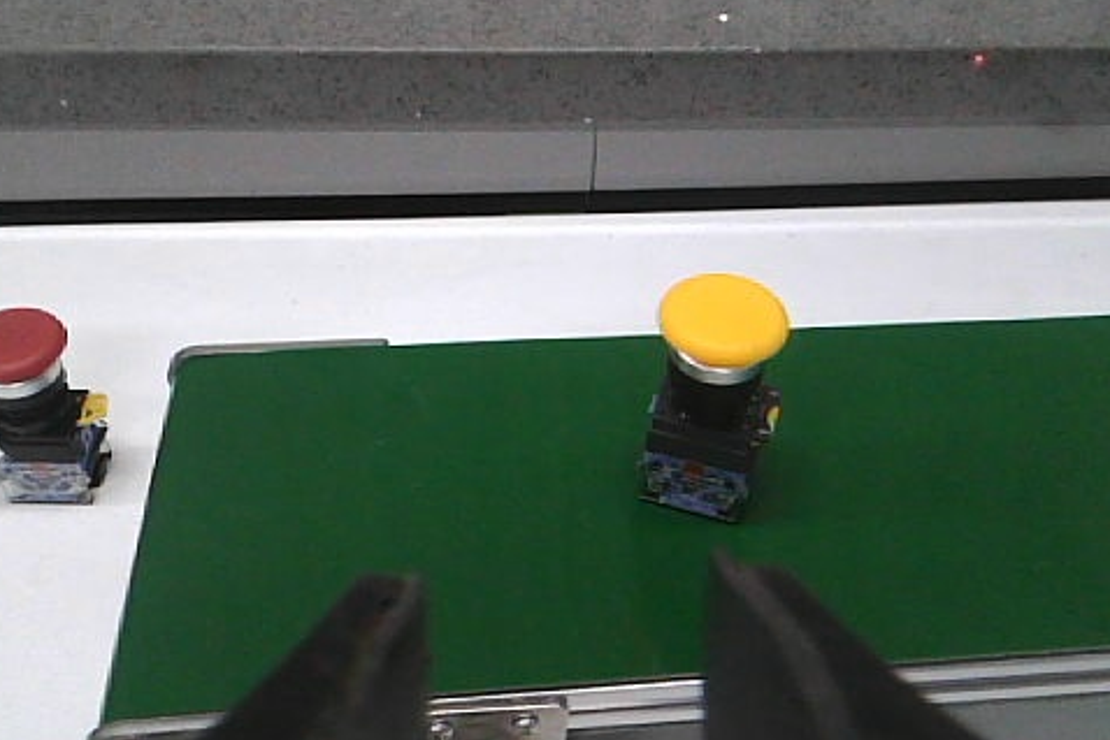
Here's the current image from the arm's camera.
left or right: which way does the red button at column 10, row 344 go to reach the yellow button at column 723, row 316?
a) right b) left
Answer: a
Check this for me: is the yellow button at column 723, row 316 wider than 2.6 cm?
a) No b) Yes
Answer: b
